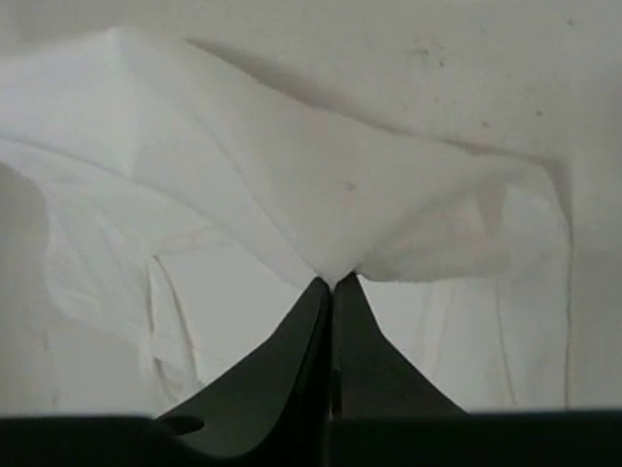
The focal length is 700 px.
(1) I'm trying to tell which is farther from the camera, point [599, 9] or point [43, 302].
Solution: point [43, 302]
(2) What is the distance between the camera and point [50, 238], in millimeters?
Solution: ~438 mm
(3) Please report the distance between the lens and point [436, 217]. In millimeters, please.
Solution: ~220 mm
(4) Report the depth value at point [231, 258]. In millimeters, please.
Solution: ~322 mm
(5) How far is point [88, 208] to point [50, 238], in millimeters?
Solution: ~66 mm
